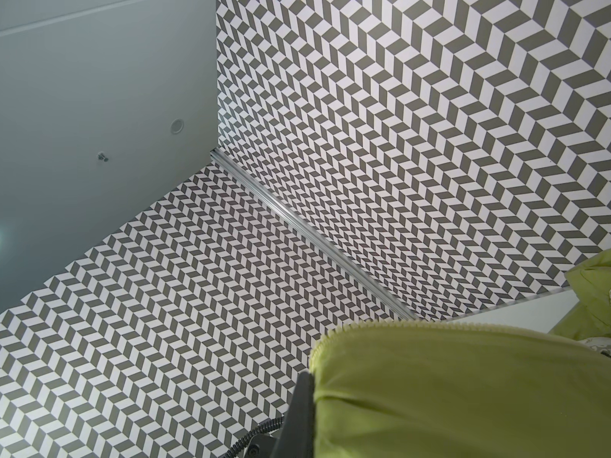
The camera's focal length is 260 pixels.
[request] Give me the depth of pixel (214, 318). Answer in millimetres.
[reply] 772 mm
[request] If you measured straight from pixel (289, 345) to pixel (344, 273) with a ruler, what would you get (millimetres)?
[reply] 315 mm
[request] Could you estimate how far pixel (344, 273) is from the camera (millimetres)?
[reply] 963 mm
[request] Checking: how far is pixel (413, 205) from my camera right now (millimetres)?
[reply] 635 mm
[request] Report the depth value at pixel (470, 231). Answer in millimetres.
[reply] 590 mm
